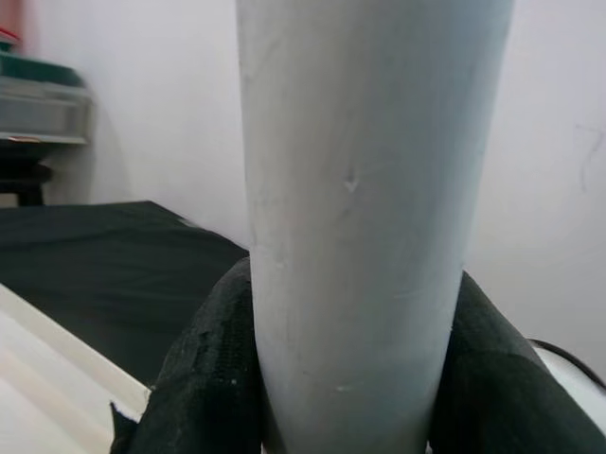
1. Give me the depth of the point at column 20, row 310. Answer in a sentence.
The z-distance from the camera to the point at column 20, row 310 is 0.436m.
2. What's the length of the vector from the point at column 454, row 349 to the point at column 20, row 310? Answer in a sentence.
The point at column 454, row 349 and the point at column 20, row 310 sit about 0.517m from each other.
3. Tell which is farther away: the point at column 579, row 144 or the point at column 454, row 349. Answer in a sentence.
Of the point at column 579, row 144 and the point at column 454, row 349, the more remote from the camera is the point at column 579, row 144.
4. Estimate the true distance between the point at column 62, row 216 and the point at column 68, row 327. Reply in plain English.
Straight-line distance, the point at column 62, row 216 to the point at column 68, row 327: 0.462m.
